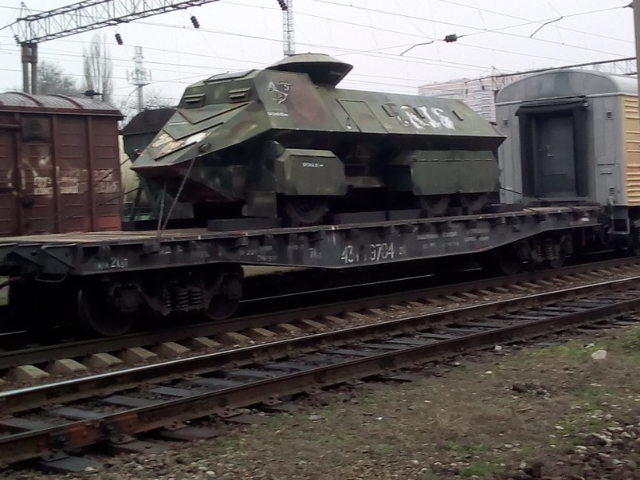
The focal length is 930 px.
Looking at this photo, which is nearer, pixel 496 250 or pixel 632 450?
pixel 632 450

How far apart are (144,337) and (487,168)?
23.1ft

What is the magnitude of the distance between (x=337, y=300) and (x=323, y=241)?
6.55 ft

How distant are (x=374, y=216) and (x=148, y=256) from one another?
13.6 feet

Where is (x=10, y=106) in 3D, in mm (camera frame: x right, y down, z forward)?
(-4790, -2066, 14100)

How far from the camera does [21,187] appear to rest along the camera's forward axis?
46.8 feet

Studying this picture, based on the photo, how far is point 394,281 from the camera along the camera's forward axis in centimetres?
1511

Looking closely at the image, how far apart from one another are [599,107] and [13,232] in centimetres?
1052

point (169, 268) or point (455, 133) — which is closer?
point (169, 268)

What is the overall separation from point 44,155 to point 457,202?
6.61 metres

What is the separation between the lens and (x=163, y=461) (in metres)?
6.04

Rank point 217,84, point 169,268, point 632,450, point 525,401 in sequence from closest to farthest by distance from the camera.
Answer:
1. point 632,450
2. point 525,401
3. point 169,268
4. point 217,84

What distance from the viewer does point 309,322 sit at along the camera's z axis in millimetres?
11306

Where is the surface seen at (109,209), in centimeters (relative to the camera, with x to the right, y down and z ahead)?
(-358, -52, 1563)

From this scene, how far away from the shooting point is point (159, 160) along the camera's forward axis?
1207cm

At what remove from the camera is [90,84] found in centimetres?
3812

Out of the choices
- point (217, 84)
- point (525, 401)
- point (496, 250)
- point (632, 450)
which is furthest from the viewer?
point (496, 250)

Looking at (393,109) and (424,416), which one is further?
(393,109)

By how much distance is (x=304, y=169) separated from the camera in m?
11.9

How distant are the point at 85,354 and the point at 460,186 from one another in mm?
6991

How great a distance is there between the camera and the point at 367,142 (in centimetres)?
1315

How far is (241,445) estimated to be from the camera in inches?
251

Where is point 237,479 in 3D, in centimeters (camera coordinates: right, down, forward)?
(-50, 144, 567)
